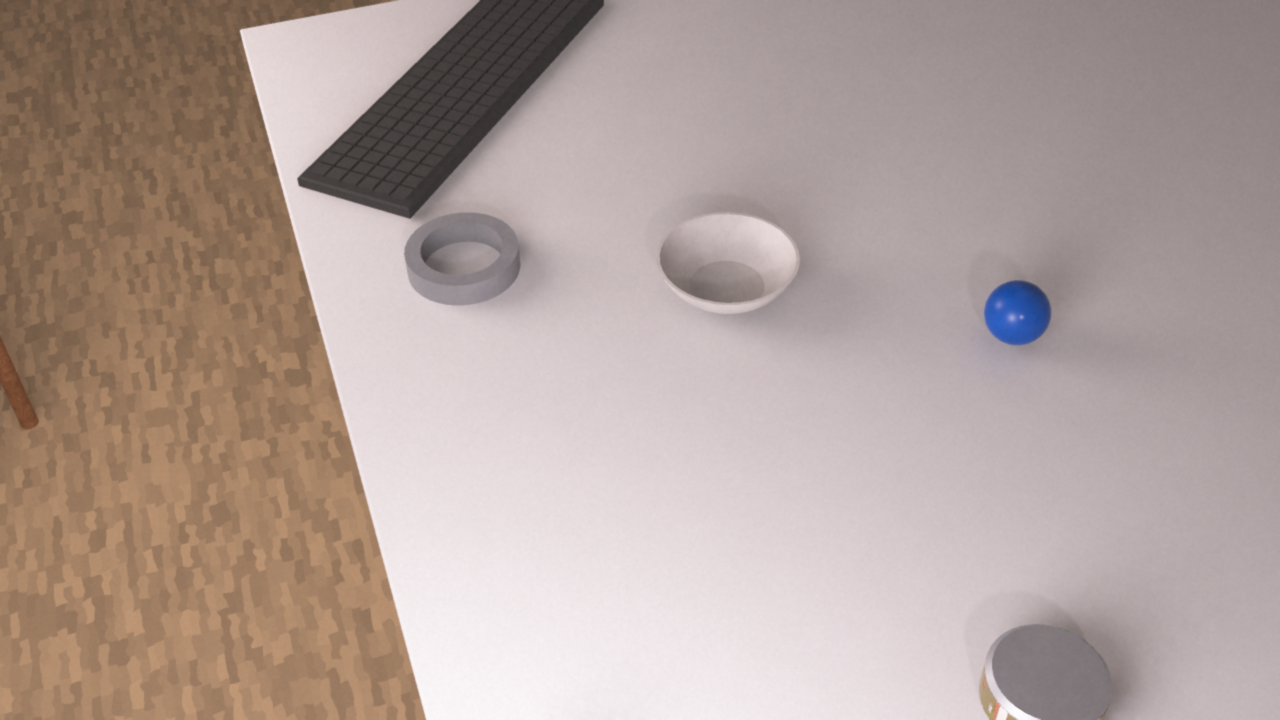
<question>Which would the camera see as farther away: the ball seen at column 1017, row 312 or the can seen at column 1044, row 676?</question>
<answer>The ball</answer>
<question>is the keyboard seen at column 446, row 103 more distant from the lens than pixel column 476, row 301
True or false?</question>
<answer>True</answer>
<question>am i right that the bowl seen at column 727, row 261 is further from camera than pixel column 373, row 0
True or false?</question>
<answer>False</answer>
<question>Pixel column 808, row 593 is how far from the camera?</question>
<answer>About 1.05 m</answer>
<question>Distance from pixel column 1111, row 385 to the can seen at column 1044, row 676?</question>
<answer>About 0.34 m</answer>
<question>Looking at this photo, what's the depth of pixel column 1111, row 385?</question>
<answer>About 1.20 m</answer>
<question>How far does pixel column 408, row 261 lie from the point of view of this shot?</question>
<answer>About 1.30 m</answer>
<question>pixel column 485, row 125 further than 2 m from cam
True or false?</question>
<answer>False</answer>
